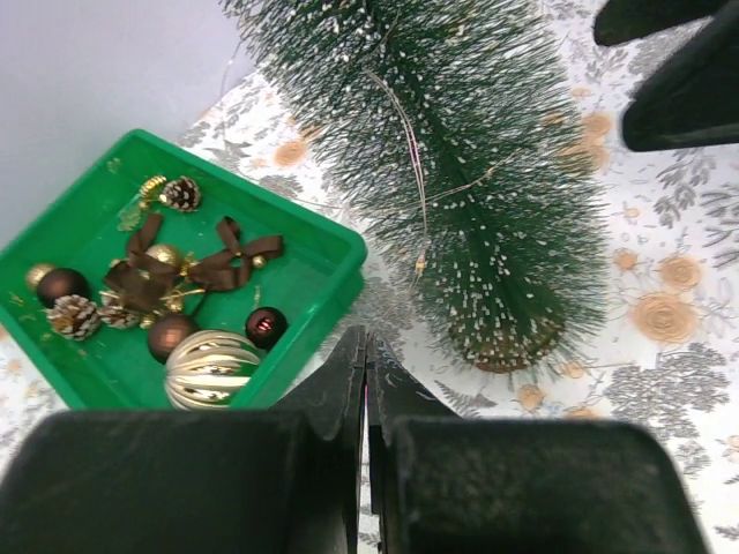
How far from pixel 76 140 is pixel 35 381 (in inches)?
10.75

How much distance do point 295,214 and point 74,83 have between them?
12.38 inches

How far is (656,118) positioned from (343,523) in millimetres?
123

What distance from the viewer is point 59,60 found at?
0.468 m

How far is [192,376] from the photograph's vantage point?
12.90 inches

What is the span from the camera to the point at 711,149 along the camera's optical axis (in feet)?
1.281

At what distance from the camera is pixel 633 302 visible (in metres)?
0.344

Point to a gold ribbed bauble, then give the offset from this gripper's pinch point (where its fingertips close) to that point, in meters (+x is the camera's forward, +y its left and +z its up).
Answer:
(210, 367), offset (0.181, 0.116, -0.044)

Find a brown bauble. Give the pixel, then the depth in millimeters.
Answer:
(169, 335), 391 millimeters

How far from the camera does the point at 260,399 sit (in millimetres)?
343

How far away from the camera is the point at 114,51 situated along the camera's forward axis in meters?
0.503

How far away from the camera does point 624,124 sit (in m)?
0.123

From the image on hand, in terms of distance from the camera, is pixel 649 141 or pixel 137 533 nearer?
pixel 137 533

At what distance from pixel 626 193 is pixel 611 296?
10.4 cm

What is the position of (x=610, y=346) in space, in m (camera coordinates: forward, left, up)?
(0.333, -0.178, -0.049)

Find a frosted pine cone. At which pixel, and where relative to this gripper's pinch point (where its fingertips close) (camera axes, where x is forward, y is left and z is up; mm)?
(73,315), offset (290, 291, -15)

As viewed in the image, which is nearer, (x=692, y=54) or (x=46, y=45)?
(x=692, y=54)

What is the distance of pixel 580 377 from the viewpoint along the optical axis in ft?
1.075

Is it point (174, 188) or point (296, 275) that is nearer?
point (296, 275)

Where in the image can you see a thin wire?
(409, 137)

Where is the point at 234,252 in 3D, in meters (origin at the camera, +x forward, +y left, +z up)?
(0.461, 0.139, 0.030)
